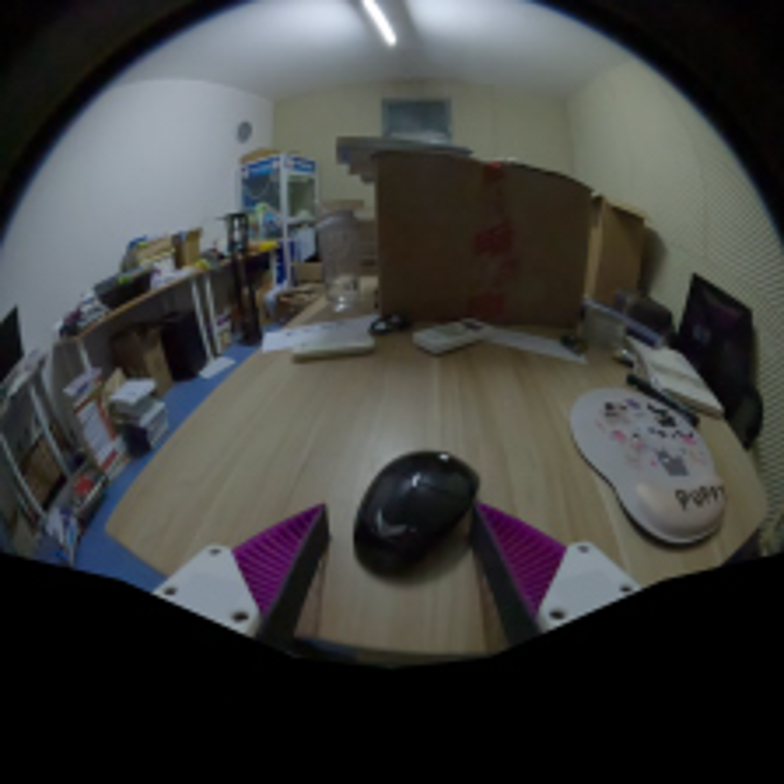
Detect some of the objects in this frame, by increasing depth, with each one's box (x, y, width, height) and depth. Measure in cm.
1. black computer mouse: [354, 452, 126, 122]; 18.1 cm
2. white calculator: [413, 318, 81, 36]; 44.6 cm
3. cardboard box: [374, 150, 218, 179]; 46.8 cm
4. white paper sheet: [486, 329, 102, 35]; 48.3 cm
5. white paper sheet: [262, 315, 116, 39]; 53.5 cm
6. clear plastic container: [315, 210, 45, 102]; 55.5 cm
7. cardboard box: [584, 196, 60, 112]; 145.4 cm
8. cardboard box: [112, 326, 60, 70]; 146.1 cm
9. cardboard box: [172, 228, 31, 42]; 179.5 cm
10. cardboard box: [290, 262, 32, 22]; 286.9 cm

